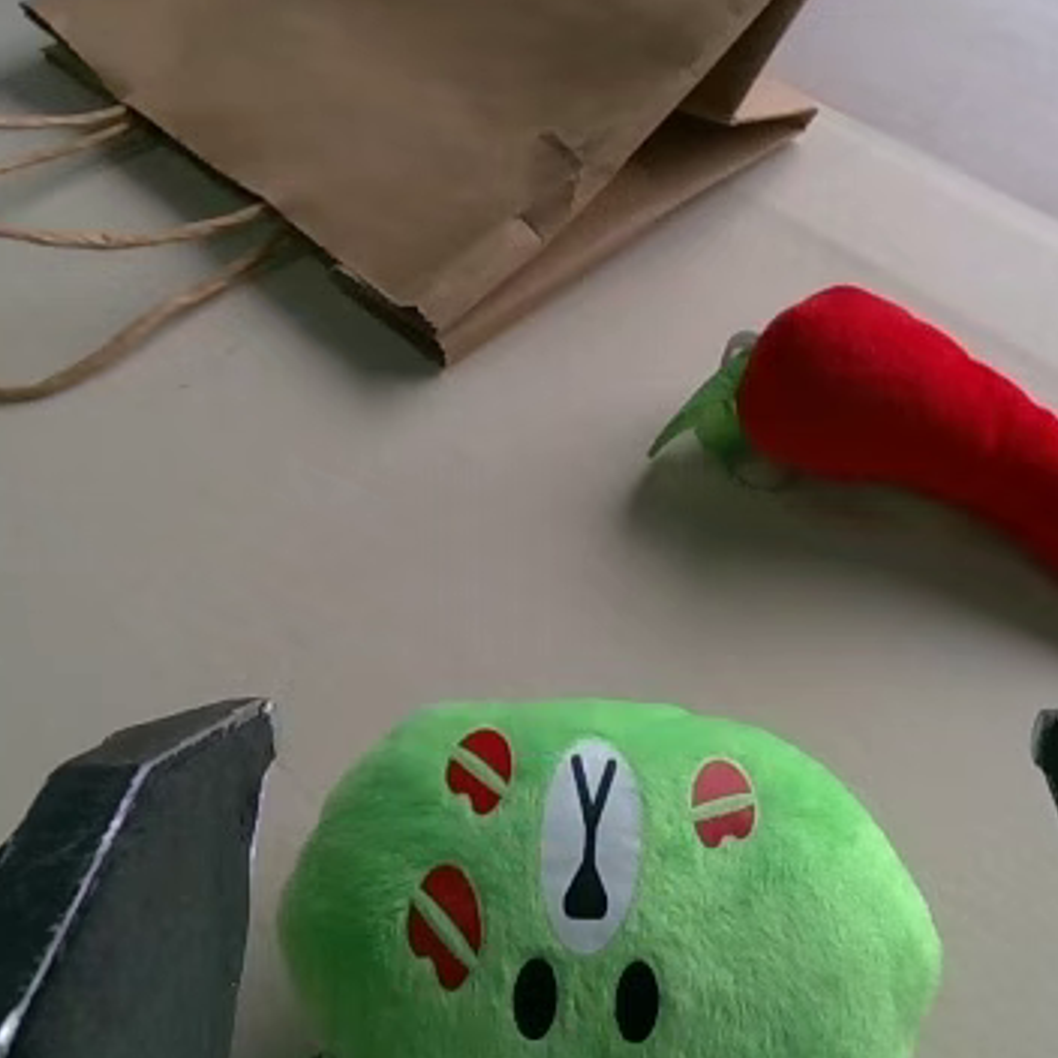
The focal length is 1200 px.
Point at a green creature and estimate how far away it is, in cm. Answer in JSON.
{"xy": [614, 954], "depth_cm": 14.3}
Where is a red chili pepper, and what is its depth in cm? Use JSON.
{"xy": [855, 389], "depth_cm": 23.8}
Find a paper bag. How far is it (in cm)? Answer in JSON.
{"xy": [473, 82], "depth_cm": 31.5}
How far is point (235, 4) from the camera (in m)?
0.34
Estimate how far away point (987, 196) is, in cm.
31.8
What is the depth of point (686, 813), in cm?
15.5
